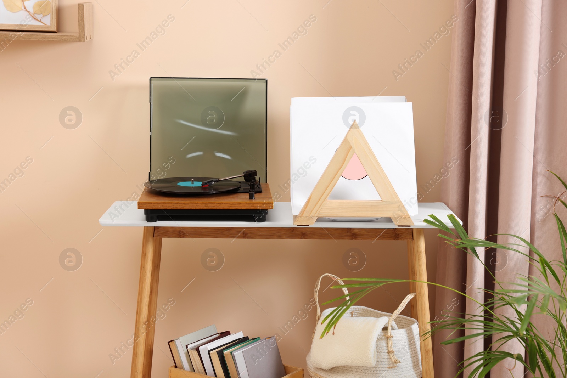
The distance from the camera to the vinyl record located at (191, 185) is 1.73 metres.
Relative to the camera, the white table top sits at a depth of 1.72 metres.
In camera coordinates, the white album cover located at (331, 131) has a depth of 1.73 metres.
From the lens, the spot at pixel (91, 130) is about 2.00 metres away.
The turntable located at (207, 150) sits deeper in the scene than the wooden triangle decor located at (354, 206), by 0.34 metres.
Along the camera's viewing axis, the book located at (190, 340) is 1.86 metres out.
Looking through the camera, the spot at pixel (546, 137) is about 1.65 metres away.
